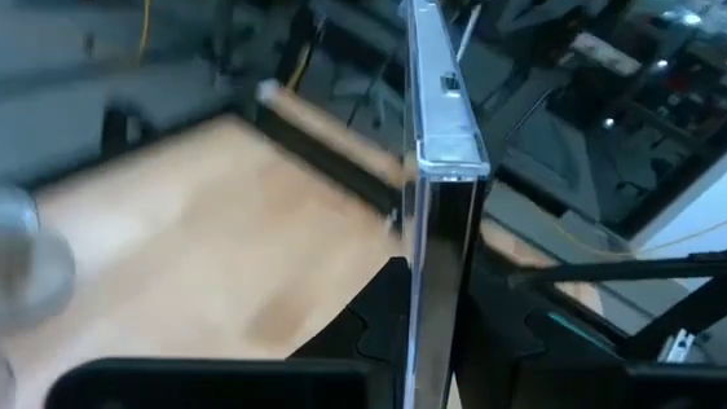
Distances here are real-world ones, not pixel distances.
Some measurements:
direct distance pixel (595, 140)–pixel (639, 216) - 2 ft.
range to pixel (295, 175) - 2 ft.
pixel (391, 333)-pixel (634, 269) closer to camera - Pixel (391, 333).
